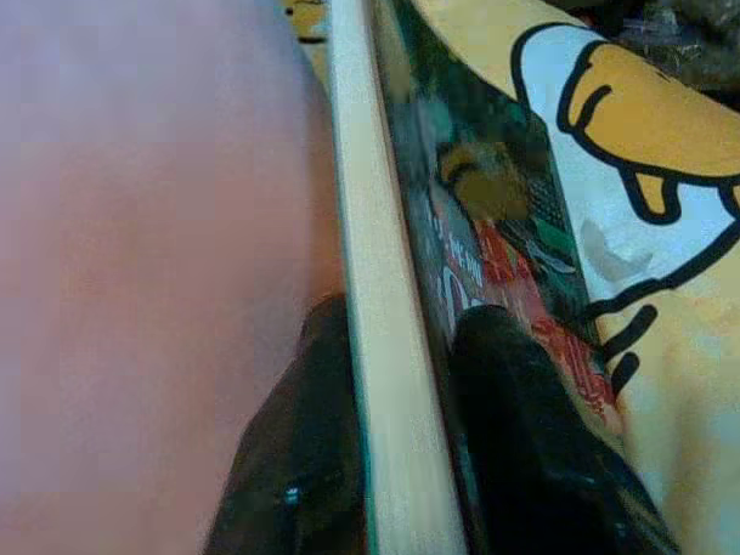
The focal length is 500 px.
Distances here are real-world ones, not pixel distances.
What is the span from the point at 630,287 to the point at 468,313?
0.11 metres

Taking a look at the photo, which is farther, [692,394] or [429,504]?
[692,394]

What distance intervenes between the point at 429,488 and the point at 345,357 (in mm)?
21

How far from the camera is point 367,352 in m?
0.07

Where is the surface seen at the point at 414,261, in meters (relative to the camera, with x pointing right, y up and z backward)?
(0.007, 0.002, -0.074)

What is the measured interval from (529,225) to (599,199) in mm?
38

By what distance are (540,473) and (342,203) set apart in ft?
0.16

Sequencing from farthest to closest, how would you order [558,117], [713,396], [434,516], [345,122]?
[558,117], [713,396], [345,122], [434,516]

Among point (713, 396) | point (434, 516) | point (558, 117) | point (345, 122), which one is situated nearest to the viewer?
point (434, 516)

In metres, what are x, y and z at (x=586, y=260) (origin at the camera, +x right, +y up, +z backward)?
(0.078, 0.006, -0.177)

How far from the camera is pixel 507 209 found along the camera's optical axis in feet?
0.55

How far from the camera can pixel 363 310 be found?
7.0cm

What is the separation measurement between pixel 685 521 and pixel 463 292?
0.296 feet

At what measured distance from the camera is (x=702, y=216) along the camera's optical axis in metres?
0.18

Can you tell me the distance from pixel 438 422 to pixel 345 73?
6.4 cm

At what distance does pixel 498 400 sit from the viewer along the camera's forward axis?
0.07 meters

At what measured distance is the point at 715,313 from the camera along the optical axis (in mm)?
163

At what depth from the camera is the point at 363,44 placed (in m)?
0.10

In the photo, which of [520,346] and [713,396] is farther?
[713,396]

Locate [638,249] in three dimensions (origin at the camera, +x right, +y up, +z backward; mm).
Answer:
(97, 10, -177)

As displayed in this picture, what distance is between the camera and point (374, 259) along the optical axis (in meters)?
0.07

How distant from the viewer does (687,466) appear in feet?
0.45

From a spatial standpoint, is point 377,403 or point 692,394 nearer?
point 377,403
